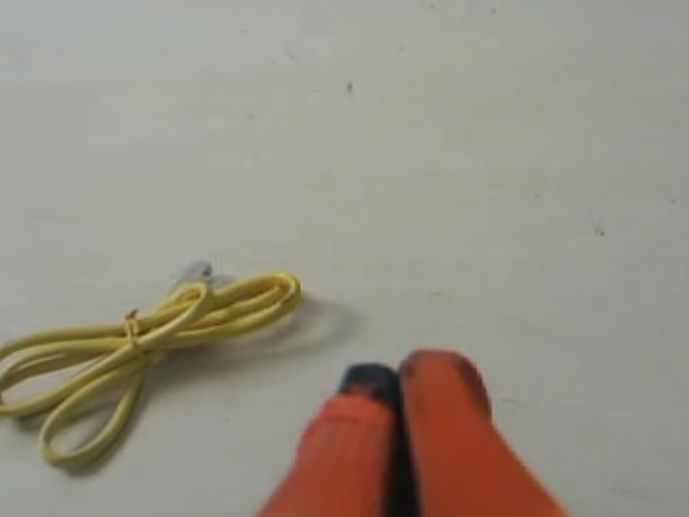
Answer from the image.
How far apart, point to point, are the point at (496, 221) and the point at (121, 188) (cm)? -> Close to 19.2 cm.
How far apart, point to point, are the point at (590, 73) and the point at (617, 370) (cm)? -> Close to 21.8 cm.
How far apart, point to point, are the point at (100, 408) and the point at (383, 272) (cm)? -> Close to 12.6 cm.
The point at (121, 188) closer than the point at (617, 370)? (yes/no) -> no
